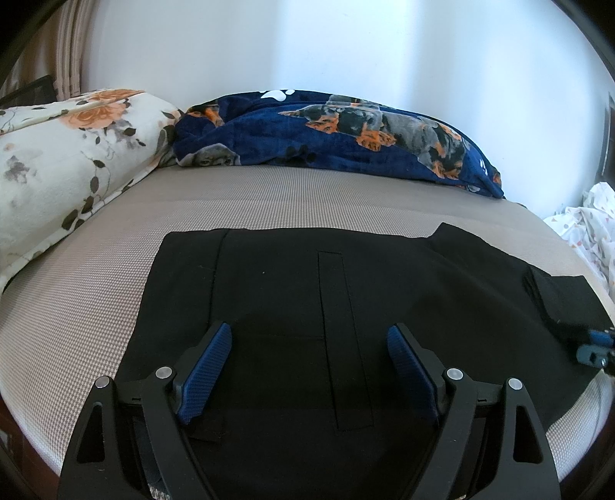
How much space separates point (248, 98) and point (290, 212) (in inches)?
15.63

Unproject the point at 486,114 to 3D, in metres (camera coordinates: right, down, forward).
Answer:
(0.559, -0.458, 0.475)

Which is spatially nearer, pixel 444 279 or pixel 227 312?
pixel 227 312

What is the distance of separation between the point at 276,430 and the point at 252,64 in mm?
685

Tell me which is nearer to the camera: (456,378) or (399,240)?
(456,378)

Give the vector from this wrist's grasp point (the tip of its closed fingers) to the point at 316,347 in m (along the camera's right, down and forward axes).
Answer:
(0.004, 0.010, -0.014)

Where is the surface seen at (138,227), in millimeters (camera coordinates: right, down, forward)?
(-204, -40, 231)

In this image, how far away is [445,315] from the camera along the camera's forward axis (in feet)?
0.464

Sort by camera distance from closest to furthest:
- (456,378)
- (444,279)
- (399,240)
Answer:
(456,378)
(444,279)
(399,240)

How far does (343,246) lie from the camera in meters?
0.169

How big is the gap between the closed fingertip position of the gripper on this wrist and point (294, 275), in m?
0.030

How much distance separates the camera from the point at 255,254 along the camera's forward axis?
0.145m

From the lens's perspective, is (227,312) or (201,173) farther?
(201,173)

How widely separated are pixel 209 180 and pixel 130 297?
0.271m

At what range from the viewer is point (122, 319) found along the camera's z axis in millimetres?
131

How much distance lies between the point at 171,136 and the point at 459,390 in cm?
60.3

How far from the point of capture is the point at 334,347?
11.7 centimetres

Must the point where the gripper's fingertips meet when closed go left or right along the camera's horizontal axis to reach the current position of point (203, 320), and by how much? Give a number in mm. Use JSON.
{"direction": "left", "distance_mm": 53}

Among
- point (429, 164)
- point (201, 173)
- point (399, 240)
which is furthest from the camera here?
point (429, 164)

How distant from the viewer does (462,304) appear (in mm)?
149

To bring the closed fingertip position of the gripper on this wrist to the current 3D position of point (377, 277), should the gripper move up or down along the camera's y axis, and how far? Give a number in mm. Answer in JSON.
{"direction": "up", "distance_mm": 24}

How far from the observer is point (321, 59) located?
0.436m

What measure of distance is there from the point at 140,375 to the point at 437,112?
0.778m

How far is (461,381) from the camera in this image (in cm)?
6.2

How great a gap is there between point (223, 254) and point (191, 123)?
44.3cm

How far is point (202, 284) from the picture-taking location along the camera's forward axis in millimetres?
123

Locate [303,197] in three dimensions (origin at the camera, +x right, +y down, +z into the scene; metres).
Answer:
(-0.007, -0.088, 0.322)
